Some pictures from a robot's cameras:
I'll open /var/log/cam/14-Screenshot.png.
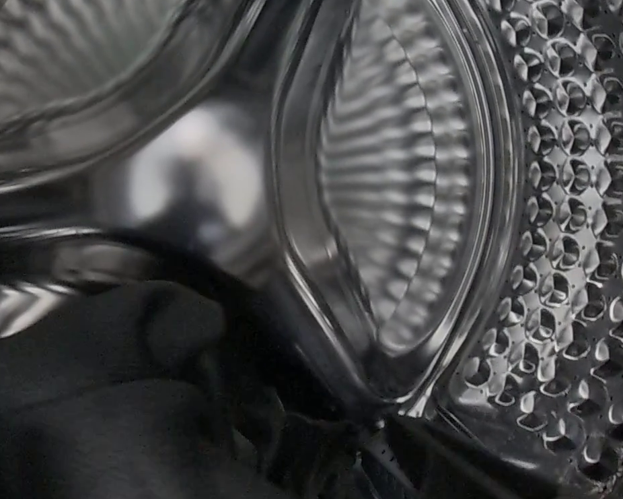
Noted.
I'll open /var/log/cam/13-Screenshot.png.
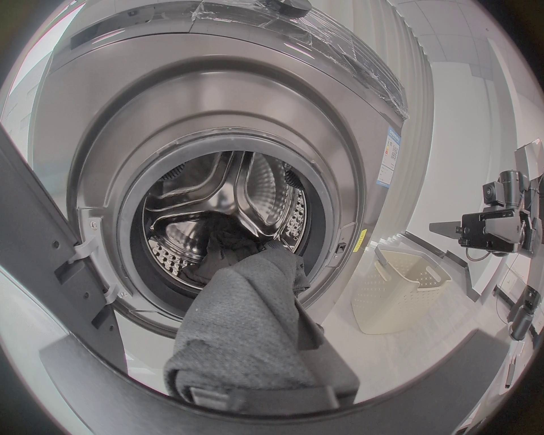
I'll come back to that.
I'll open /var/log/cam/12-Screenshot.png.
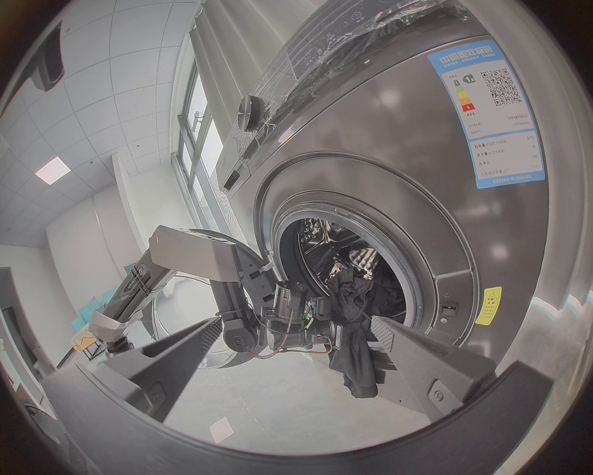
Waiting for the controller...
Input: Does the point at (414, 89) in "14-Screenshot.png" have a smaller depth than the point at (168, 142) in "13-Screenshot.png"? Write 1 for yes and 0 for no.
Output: 0
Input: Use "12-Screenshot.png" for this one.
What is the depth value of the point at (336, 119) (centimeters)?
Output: 13.5
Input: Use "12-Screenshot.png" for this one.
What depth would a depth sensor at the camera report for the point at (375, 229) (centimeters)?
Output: 17.0
